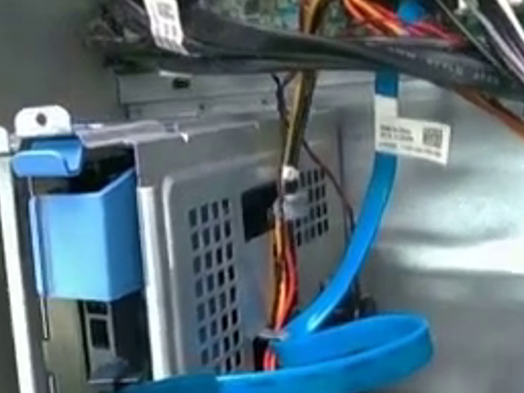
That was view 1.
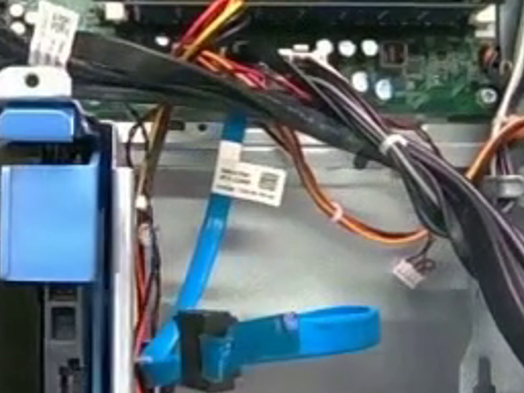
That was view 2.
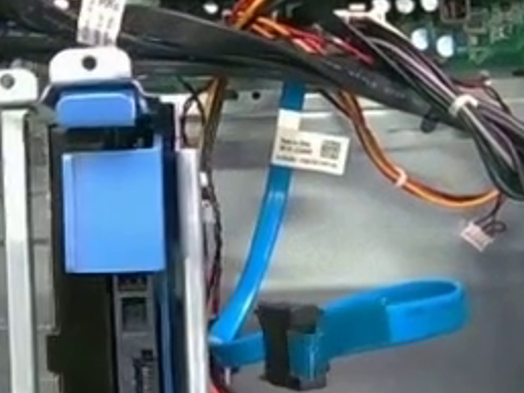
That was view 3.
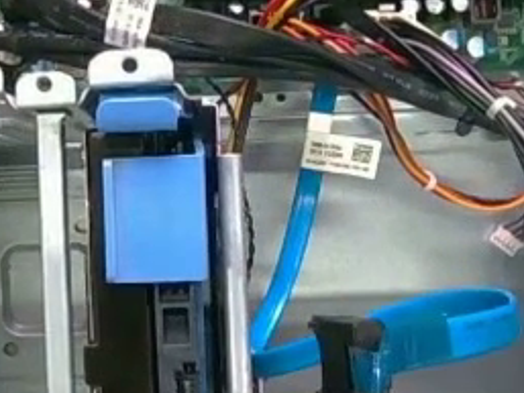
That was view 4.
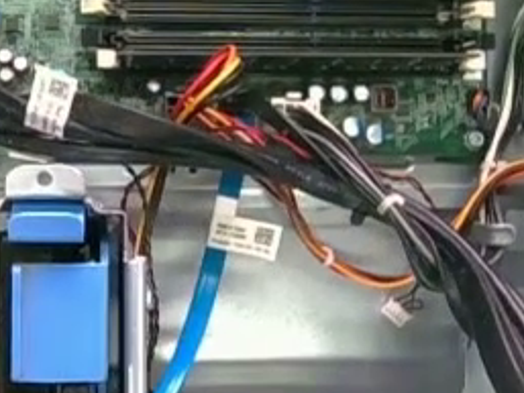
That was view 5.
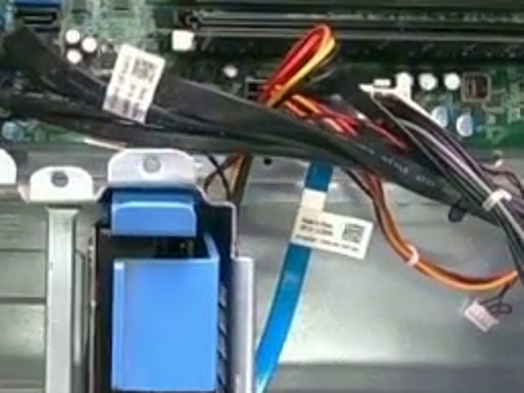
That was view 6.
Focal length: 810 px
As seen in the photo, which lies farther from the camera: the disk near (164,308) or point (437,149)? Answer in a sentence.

Point (437,149) sits farther back.

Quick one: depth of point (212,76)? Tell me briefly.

About 29.8 cm from the camera.

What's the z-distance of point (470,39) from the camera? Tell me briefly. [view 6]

Somewhere near 29.6 cm.

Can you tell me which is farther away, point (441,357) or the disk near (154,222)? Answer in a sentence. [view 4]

Point (441,357), it's more distant.

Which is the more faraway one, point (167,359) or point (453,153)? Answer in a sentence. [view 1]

That would be point (453,153).

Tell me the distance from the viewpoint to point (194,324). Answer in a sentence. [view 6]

I'd say 15.9 cm.

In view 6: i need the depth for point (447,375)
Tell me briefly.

Roughly 33.2 cm.

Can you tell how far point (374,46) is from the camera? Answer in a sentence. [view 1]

The depth is 23.4 cm.

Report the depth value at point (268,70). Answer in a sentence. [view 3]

It's 25.2 cm away.

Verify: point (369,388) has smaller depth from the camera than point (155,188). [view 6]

No.

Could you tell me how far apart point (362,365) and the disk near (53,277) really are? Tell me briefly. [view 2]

Roughly 19.6 cm.

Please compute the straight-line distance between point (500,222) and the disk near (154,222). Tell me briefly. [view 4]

~20.1 cm

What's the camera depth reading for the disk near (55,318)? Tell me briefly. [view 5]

Estimated at 17.3 cm.

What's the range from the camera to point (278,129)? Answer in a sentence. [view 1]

It's roughly 26.7 cm from the lens.

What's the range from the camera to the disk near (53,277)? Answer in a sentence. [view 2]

It's roughly 17.5 cm from the lens.

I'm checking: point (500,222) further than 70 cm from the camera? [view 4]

No.

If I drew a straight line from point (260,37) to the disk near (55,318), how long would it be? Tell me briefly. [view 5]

About 17.2 cm, straight-line.

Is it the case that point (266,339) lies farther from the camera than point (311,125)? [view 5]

Yes.

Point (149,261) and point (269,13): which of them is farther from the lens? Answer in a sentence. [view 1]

It's point (269,13).

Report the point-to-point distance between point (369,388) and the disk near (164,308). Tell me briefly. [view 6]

18.7 cm

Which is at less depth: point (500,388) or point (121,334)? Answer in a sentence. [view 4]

The nearer one is point (121,334).

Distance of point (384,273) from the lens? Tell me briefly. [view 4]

32.8 cm, roughly.

